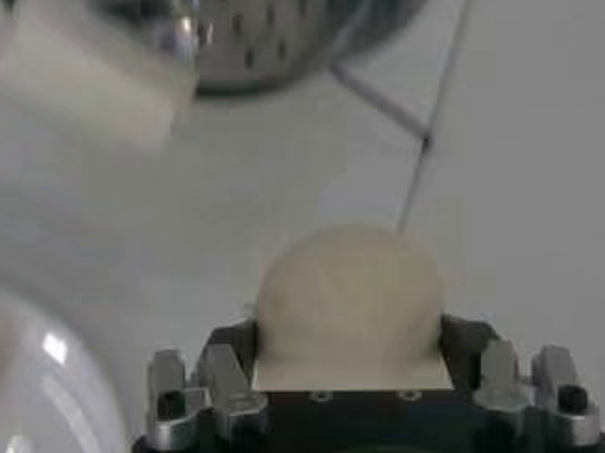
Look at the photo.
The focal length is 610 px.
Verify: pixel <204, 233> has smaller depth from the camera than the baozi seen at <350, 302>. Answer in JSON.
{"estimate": false}
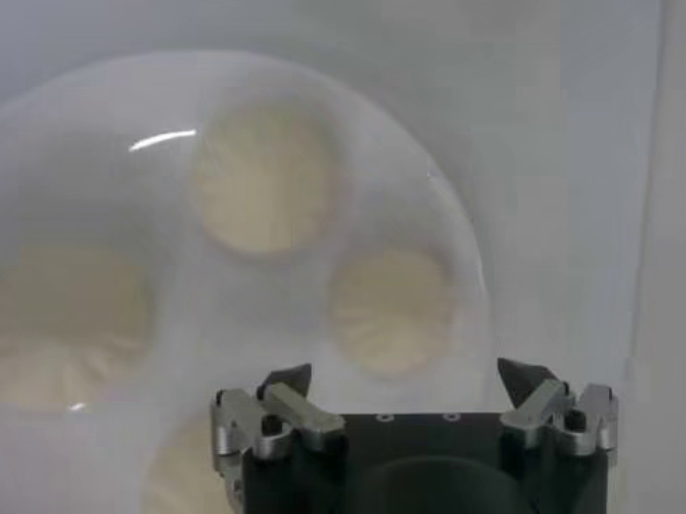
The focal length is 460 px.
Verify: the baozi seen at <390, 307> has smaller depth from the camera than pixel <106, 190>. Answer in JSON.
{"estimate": false}
